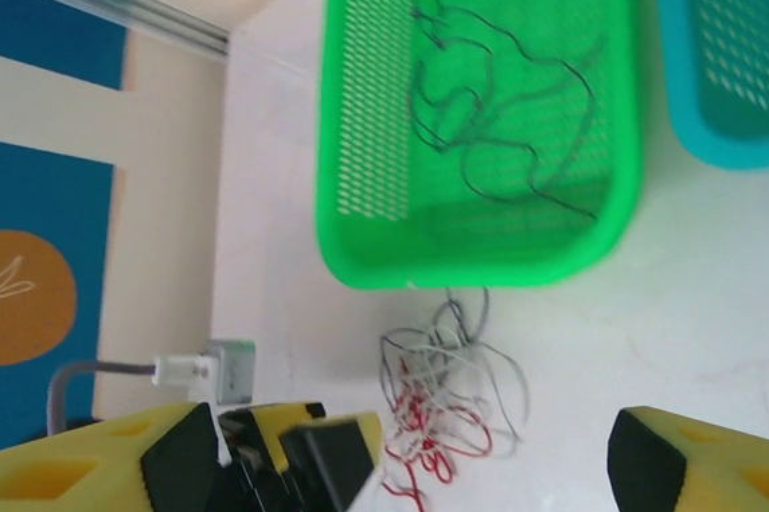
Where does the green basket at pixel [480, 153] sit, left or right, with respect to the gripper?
Right, judging by the image.

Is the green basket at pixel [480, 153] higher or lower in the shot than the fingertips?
The green basket at pixel [480, 153] is higher in the shot.

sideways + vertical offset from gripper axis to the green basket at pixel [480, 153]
Move the gripper 0.059 m right and 0.062 m down.

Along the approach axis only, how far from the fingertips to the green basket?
Close to 0.365 m.

